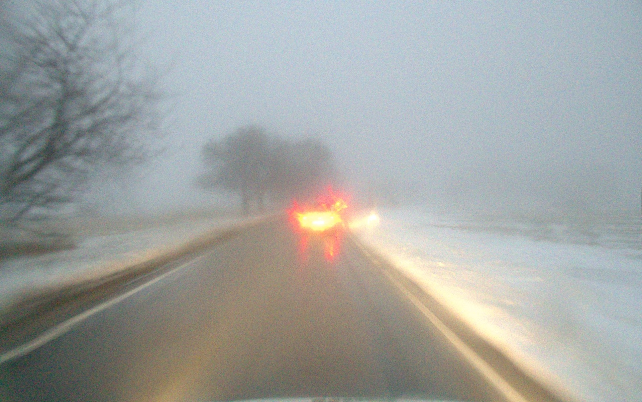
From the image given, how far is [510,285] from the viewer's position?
31.6 feet

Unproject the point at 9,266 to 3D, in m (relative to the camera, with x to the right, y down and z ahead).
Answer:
(-7.24, 1.49, 12.32)

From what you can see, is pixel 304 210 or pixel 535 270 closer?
pixel 535 270

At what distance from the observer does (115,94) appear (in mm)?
12583

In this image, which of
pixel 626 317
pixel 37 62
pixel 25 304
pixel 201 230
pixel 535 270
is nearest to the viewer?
pixel 626 317

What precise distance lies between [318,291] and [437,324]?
8.55 ft

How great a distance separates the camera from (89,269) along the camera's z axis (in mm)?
10575

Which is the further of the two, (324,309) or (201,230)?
(201,230)

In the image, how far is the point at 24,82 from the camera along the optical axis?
11.5 metres

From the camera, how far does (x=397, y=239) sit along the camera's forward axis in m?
20.6

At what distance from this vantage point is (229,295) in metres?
8.48

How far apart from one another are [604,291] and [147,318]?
25.2 feet

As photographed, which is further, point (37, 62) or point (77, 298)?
point (37, 62)

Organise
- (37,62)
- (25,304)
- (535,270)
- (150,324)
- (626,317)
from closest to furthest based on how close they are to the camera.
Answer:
(150,324) < (626,317) < (25,304) < (37,62) < (535,270)

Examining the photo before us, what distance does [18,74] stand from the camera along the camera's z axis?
12.9m

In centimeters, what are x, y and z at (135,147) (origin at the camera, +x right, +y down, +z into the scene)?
(-593, -149, 1675)

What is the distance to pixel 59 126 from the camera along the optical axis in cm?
1326

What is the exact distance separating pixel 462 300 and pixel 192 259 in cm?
777

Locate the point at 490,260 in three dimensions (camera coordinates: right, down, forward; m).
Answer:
(4.17, 1.51, 13.75)

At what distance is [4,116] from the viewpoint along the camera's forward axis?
39.3ft

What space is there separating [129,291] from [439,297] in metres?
5.00

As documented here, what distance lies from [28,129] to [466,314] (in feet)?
30.7

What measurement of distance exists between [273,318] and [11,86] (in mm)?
9156
